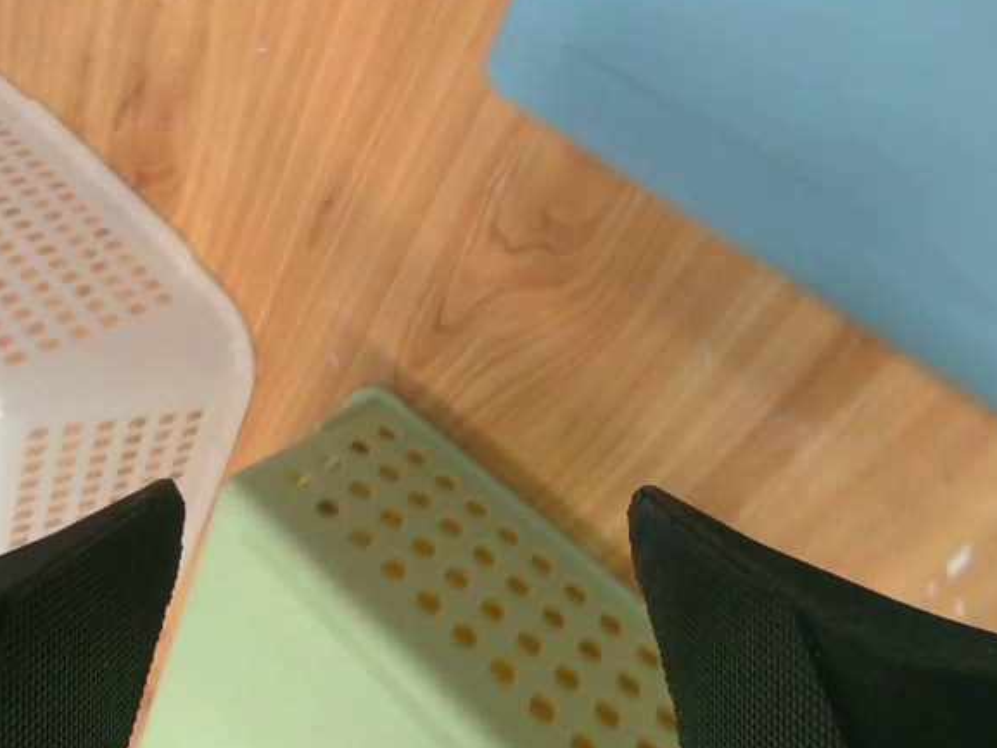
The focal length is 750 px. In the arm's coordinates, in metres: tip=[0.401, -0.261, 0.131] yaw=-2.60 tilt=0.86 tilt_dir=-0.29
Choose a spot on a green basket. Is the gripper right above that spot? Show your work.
Green basket: pixel (412, 662)
Going straight down, the gripper lands at: (630, 384)
Offset right in the picture ≈ -0.023 m
Offset up in the picture ≈ -0.070 m
Picture right, in the arm's axes = (cos(yaw), sin(yaw)) = (cos(-2.60), sin(-2.60)) = (-0.857, -0.516)
Picture up, in the arm's axes = (-sin(yaw), cos(yaw)) = (0.516, -0.857)
Move = offset right × picture right + offset up × picture up = -0.023 × (-0.857, -0.516) + (-0.070) × (0.516, -0.857) = (-0.016, 0.072) m
New position = tip + move = (0.401, -0.261) + (-0.016, 0.072) = (0.385, -0.189) m
Length of the move = √((-0.016)² + 0.072²) = 0.074 m
Lined up (within 0.02 m)? 0.074 ≥ 0.02, so no
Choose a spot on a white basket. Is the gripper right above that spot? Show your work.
White basket: pixel (30, 349)
Going straight down, the gripper lands at: (630, 384)
Offset right in the picture ≈ -0.220 m
Offset up in the picture ≈ -0.008 m, ignoring height (the point only appears above the landing spot because of the viewpoint)
Picture right, in the arm's axes = (cos(yaw), sin(yaw)) = (cos(-2.60), sin(-2.60)) = (-0.857, -0.516)
Picture up, in the arm's axes = (-sin(yaw), cos(yaw)) = (0.516, -0.857)
Move = offset right × picture right + offset up × picture up = -0.220 × (-0.857, -0.516) + (-0.008) × (0.516, -0.857) = (0.184, 0.120) m
New position = tip + move = (0.401, -0.261) + (0.184, 0.120) = (0.585, -0.141) m
Length of the move = √(0.184² + 0.120²) = 0.220 m
Lined up (within 0.02 m)? 0.220 ≥ 0.02, so no
